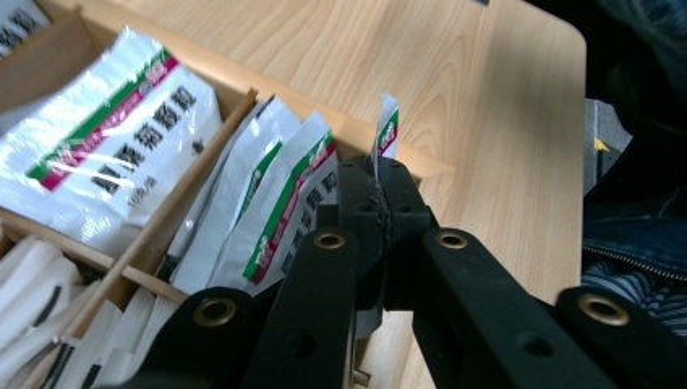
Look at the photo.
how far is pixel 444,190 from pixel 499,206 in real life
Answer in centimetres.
approx. 11.8 cm

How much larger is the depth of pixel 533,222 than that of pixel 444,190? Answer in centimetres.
approx. 9.9 cm

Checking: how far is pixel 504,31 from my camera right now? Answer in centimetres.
approx. 31.7 cm

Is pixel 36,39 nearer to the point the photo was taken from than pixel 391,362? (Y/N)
N

